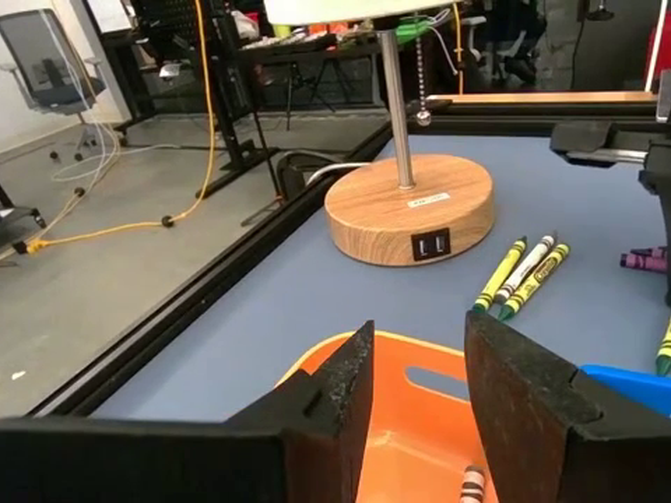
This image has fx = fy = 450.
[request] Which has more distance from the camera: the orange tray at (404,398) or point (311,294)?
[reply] point (311,294)
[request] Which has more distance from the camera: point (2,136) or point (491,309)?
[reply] point (2,136)
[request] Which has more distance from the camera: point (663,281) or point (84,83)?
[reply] point (84,83)
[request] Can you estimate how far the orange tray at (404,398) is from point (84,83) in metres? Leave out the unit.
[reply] 4.46
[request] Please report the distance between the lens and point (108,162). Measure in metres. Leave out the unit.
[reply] 3.76
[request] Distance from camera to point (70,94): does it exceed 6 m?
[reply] No.
